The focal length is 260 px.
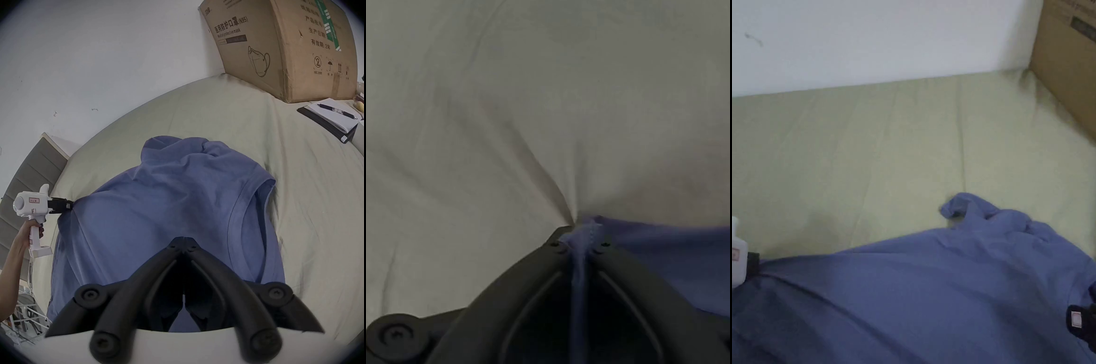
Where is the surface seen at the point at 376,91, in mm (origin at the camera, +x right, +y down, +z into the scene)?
(-136, -60, 172)

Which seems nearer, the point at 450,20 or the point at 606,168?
the point at 606,168

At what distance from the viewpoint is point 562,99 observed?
140 mm

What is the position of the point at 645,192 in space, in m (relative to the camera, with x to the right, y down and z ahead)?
(0.045, 0.006, 0.118)

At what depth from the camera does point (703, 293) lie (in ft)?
0.36

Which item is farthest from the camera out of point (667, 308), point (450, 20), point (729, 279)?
point (450, 20)

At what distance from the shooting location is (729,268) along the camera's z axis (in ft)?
0.36

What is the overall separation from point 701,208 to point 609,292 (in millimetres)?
64

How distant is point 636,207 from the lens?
0.385ft

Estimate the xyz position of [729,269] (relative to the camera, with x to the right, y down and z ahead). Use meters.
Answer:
(0.088, 0.050, 0.109)

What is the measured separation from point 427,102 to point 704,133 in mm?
169

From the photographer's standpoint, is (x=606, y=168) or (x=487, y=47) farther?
(x=487, y=47)

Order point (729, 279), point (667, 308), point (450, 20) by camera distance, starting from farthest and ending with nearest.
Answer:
point (450, 20) > point (729, 279) > point (667, 308)

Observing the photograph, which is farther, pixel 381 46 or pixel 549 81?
pixel 381 46

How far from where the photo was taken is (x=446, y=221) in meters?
0.13

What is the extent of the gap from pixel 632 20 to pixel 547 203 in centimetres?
13.4

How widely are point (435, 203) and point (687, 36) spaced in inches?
7.34

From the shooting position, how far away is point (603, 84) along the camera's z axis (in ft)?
0.45

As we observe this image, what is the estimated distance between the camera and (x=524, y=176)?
0.13m

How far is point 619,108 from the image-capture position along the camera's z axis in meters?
0.13

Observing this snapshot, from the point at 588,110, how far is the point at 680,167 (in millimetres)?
57

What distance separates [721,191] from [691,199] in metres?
0.02

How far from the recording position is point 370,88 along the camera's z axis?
0.17 m
